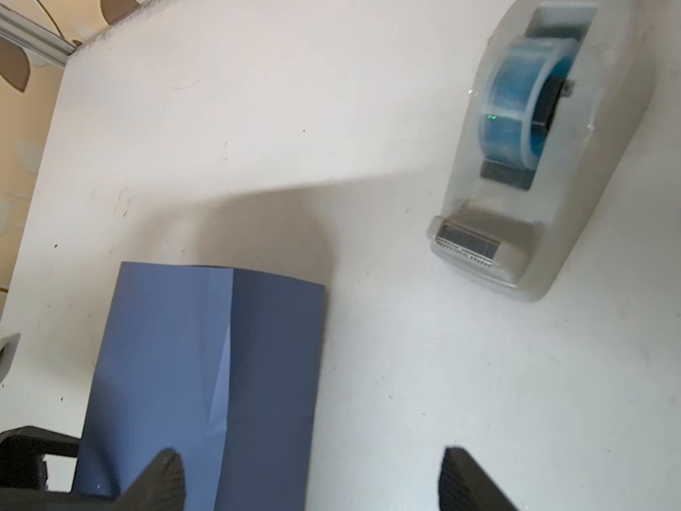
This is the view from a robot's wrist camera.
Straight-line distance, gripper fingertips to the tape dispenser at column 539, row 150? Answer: approximately 141 mm
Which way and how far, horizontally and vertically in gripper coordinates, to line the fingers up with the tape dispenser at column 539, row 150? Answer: right: 93 mm; up: 44 mm
